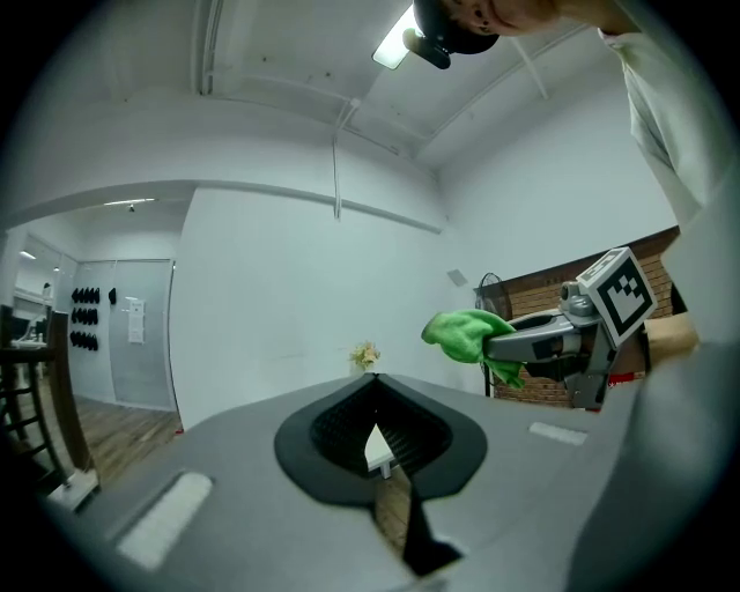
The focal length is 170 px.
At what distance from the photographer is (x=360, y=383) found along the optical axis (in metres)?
0.095

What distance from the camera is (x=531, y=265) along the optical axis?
127.6 centimetres

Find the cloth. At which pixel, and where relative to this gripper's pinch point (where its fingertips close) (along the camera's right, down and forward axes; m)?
[468, 334], offset (0.089, -0.011, 0.048)

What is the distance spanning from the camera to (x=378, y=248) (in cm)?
143.0

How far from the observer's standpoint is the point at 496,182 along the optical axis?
4.843 feet

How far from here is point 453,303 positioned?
1804 millimetres

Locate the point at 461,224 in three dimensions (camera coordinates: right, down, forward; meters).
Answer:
(1.085, -0.813, 1.880)

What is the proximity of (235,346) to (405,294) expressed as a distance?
4.143ft

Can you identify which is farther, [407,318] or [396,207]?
[396,207]

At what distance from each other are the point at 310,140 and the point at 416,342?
2077 millimetres

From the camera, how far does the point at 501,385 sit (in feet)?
4.977

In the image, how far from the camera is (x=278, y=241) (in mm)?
1026

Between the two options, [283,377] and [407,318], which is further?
[407,318]

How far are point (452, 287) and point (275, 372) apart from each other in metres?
1.833

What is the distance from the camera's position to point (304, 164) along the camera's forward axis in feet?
3.892

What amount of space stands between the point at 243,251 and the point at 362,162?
4.549ft

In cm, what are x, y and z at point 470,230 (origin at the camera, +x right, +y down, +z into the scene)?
(113.9, -71.6, 179.8)

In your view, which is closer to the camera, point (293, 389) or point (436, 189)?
point (293, 389)
